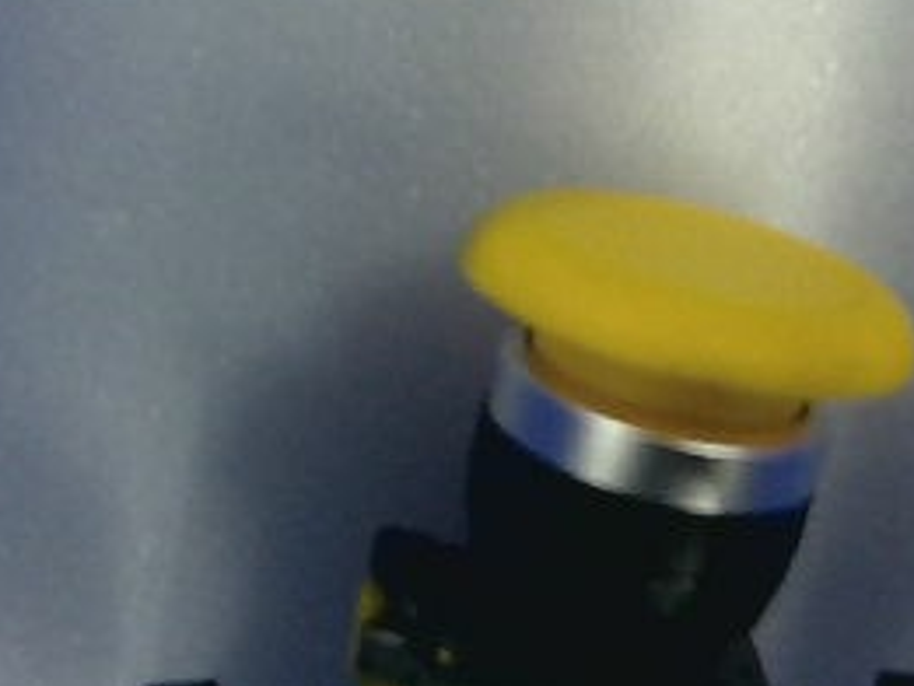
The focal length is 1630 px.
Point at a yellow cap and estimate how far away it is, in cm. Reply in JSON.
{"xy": [677, 316], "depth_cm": 13.2}
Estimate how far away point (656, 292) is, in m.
0.134
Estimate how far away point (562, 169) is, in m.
0.158
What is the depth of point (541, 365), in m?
0.138
